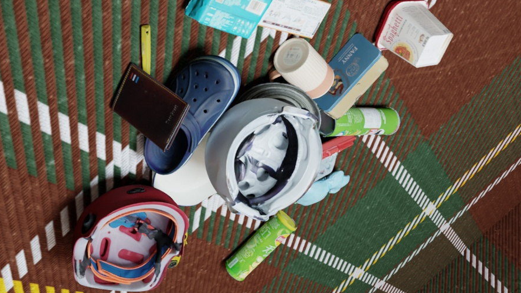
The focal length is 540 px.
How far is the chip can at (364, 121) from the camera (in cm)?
129.2
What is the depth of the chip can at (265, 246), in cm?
144.5
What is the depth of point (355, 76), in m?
1.104
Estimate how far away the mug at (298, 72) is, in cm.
105.1
